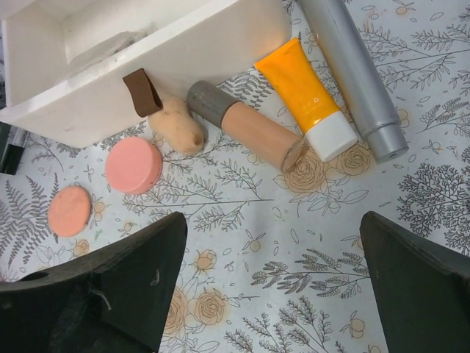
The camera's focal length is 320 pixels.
Q: Work out how far the gripper fingertips are from the silver-grey tube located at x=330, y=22. Reply in plain English.
A: About 18.5 centimetres from the silver-grey tube.
Q: The beige bottle located at x=275, y=143: still ahead of the fingertips after they advance 20 centimetres in the direction they face? Yes or no?
A: No
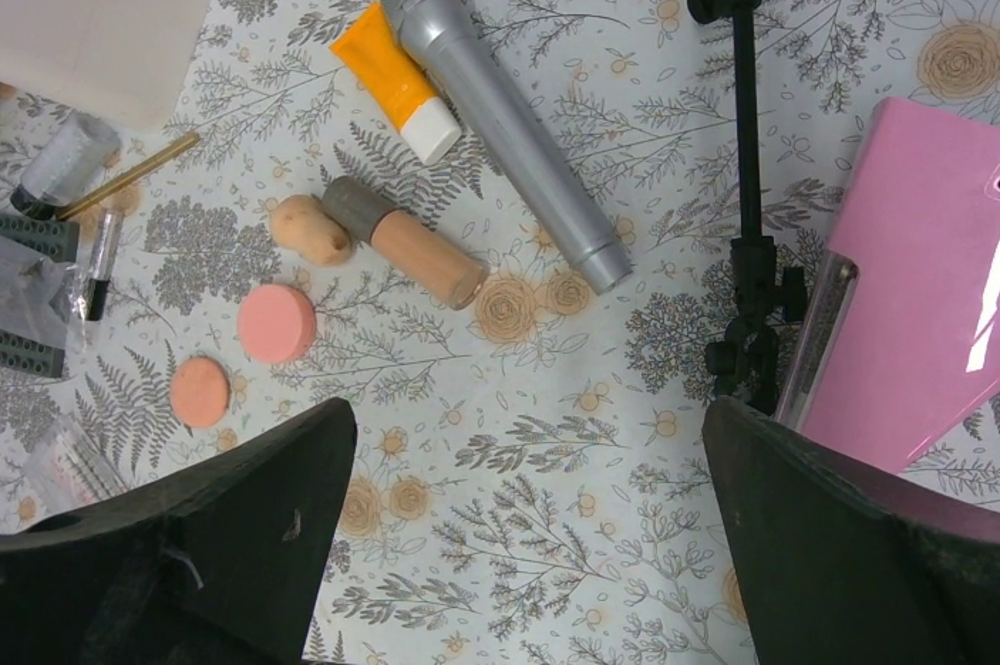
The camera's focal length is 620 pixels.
Q: Work out how far the gripper fingertips are from the thin gold stick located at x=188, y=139. Reply in plain English.
A: About 43.7 centimetres from the thin gold stick.
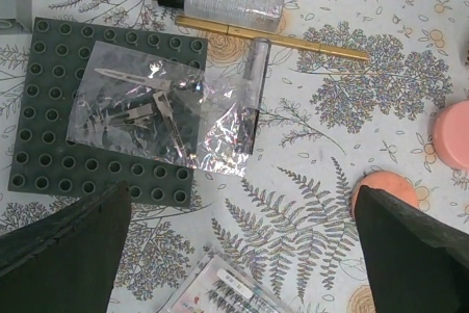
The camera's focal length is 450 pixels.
Q: Work out how far the gripper fingertips are from the plastic bag located at x=158, y=113. Reply in plain English.
A: About 18.1 centimetres from the plastic bag located at x=158, y=113.
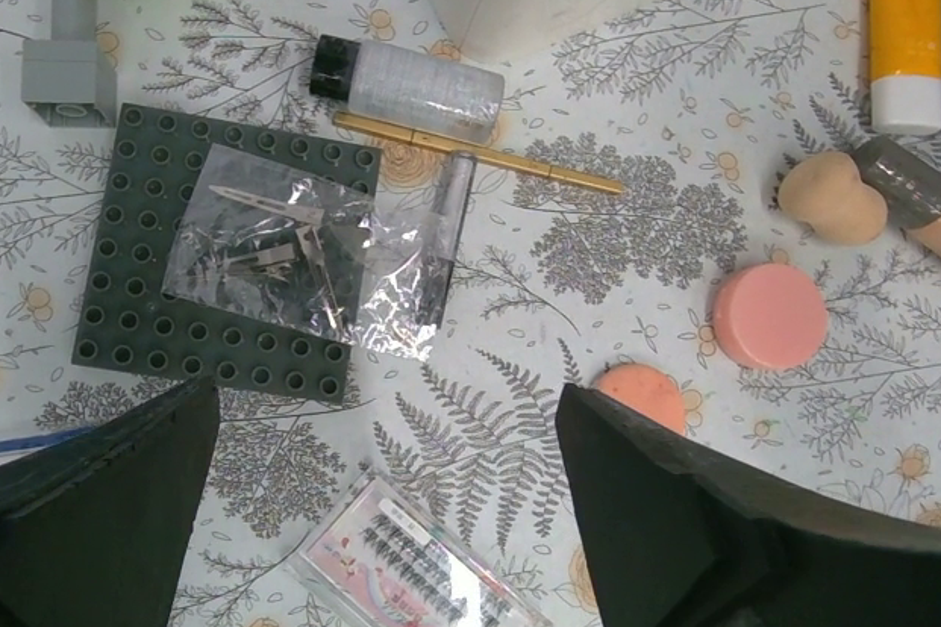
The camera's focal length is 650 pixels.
Q: Work out how far the gripper fingertips are from the thin gold stick. Reply in plain English.
A: About 21.6 centimetres from the thin gold stick.
